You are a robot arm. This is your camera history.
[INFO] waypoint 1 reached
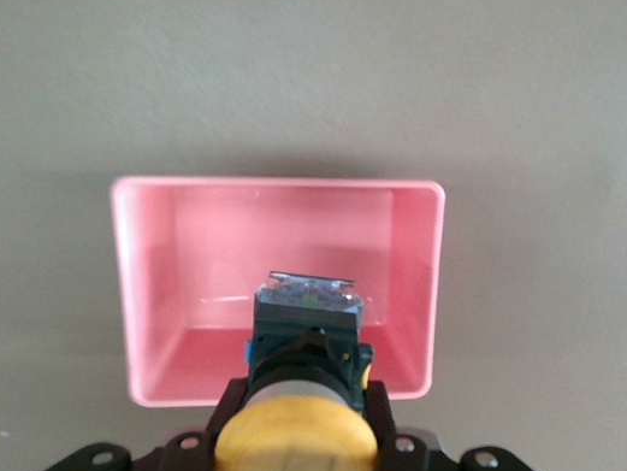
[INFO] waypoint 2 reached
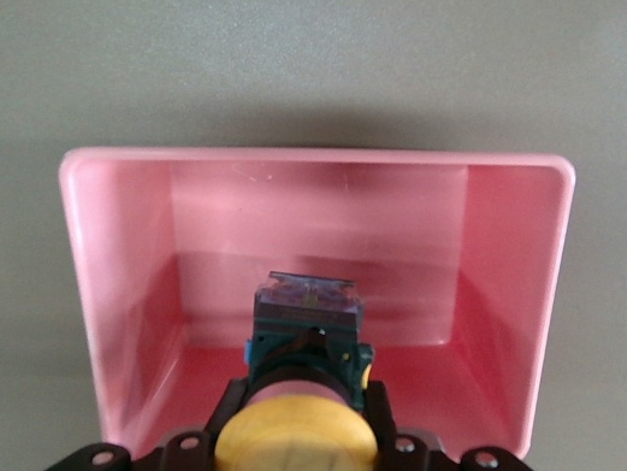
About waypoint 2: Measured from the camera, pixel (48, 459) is 24.1 centimeters away.
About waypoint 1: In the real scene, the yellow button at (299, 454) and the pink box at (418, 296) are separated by 14.5 centimeters, point to point.
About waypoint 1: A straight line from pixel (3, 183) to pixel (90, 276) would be 6.8 centimeters long.
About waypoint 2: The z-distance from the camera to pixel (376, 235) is 20.7 centimeters.
